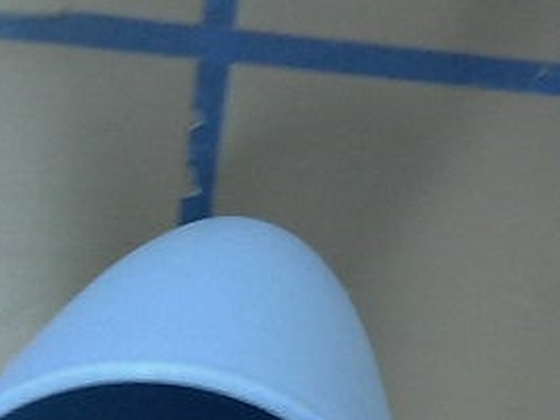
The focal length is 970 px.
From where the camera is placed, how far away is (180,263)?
0.18 metres

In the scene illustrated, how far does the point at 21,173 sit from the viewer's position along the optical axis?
295mm

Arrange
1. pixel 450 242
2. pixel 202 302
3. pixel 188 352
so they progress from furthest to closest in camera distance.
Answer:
1. pixel 450 242
2. pixel 202 302
3. pixel 188 352

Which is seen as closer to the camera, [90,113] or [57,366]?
[57,366]

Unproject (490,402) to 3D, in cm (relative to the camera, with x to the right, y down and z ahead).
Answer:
(7.2, 6.6, 32.6)

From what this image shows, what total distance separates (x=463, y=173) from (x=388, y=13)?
2.20 inches

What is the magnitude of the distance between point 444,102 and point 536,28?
3.6cm

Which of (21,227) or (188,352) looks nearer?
(188,352)

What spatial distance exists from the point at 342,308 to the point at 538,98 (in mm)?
122

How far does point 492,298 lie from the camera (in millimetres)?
317

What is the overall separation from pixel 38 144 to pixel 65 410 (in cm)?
10.7

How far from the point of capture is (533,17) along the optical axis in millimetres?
294

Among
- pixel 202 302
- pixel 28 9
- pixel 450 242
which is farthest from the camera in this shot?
pixel 450 242

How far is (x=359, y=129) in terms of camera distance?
0.982 feet

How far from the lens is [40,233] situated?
300 millimetres

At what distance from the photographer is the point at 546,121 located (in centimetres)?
30.3

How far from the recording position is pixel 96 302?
0.17 meters

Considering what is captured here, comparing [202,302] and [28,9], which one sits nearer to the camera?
[202,302]

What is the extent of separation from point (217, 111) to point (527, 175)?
10.1 cm

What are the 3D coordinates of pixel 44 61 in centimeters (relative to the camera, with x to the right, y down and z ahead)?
(-6.9, -4.4, 28.8)

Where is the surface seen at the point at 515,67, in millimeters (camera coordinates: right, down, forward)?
(73, -44, 298)

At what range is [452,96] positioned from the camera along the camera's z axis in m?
0.30
